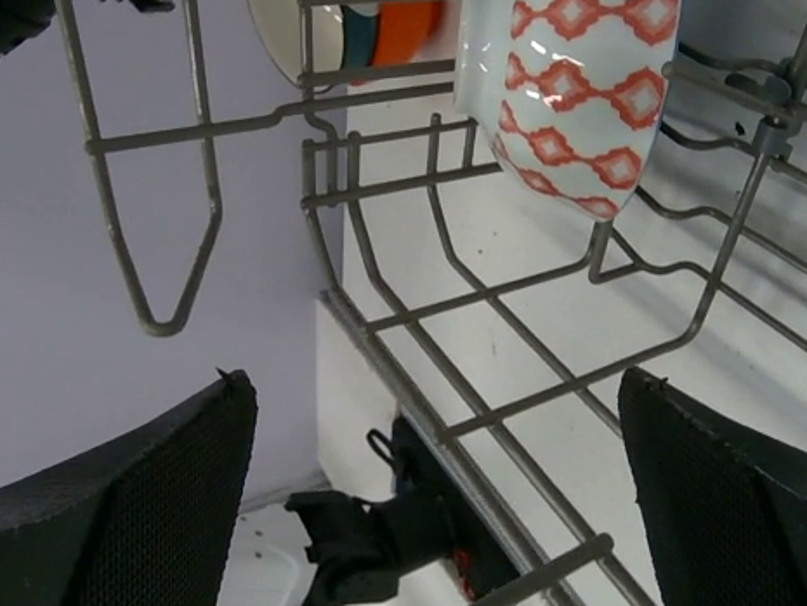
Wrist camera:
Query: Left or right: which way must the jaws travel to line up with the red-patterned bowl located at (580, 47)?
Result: right
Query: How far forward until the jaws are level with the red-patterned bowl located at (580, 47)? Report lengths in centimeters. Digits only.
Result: 9.6
